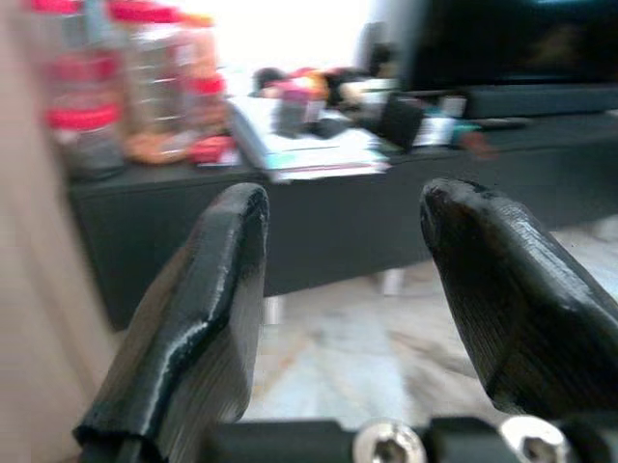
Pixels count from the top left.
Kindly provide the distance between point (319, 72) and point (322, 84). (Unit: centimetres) 4.2
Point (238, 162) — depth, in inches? 30.6
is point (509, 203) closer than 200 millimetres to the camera Yes.
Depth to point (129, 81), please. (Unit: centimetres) 68.4
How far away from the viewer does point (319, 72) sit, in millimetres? 1021
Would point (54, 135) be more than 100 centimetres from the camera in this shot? No.
